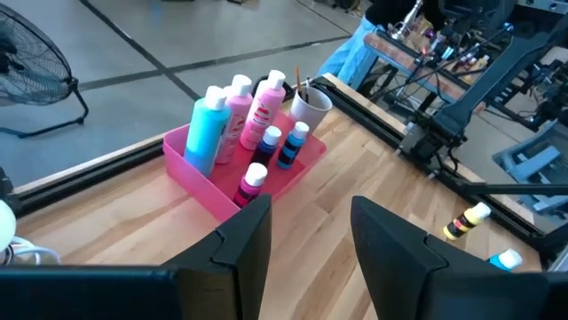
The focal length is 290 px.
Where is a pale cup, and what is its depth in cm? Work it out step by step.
Pixel: (307, 108)
Endpoints: (295, 96), (323, 116)
Apparent span = √((323 - 295)² + (116 - 96)²) = 34 px
Actual span ≈ 7.3 cm
Depth = focal length × actual span / apparent span = 290 × 7.3 / 34 = 62.3 cm
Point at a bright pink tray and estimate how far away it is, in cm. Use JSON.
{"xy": [203, 181], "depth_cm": 40.8}
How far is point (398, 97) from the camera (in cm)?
253.3
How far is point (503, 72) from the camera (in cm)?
62.0
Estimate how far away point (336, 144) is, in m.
0.716
